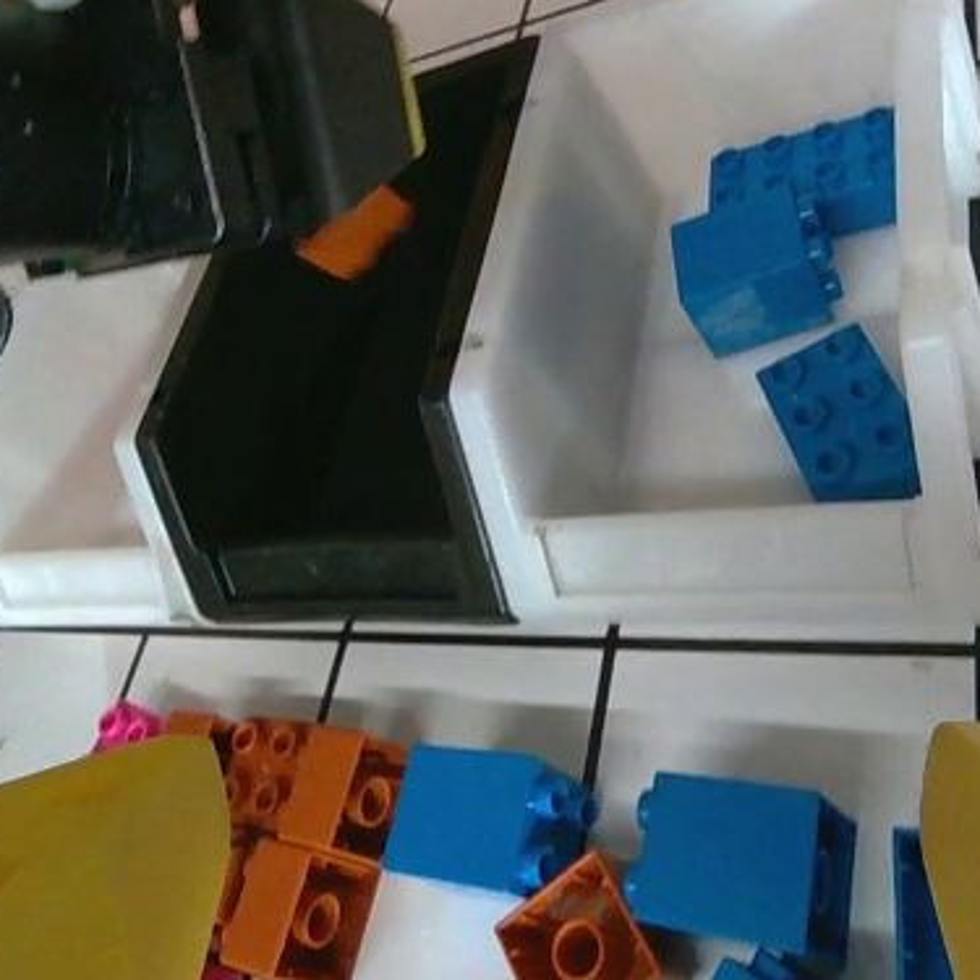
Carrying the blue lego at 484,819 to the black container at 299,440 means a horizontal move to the left in the frame.
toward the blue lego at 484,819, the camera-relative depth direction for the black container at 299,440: closer
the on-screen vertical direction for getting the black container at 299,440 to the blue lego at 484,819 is down
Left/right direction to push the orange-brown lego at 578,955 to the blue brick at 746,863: right.
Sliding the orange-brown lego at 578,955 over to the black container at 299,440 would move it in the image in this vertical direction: up.
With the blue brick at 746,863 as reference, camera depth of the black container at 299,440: farther.
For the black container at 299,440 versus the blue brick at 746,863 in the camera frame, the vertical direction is up.
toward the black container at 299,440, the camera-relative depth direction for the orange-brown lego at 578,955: farther
